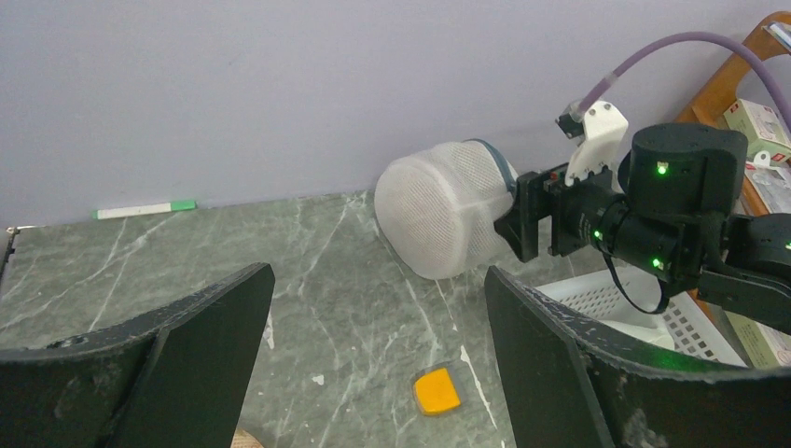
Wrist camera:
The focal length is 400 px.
**how far to the small yellow block from the fingertips
Report lengths in metres. Roughly is fine.**
0.34 meters.

**I want to know how far the white basket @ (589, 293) is from the camera. Report lengths in metres. Roughly is fine.**
0.47 meters.

**am i left of the white basket
Return a boolean.**
True

